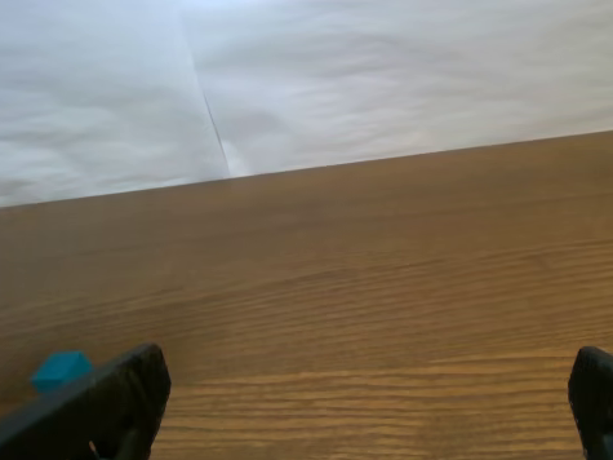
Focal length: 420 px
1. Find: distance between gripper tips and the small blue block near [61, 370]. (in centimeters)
roughly 32.5 centimeters
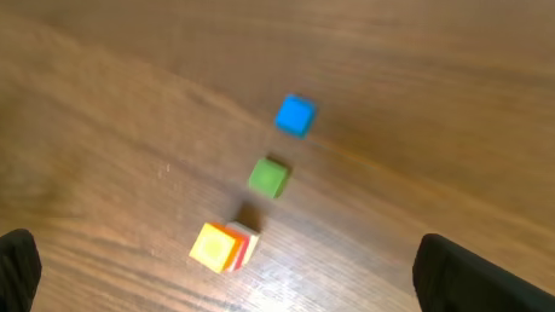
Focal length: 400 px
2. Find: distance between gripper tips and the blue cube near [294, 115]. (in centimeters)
roughly 26.5 centimeters
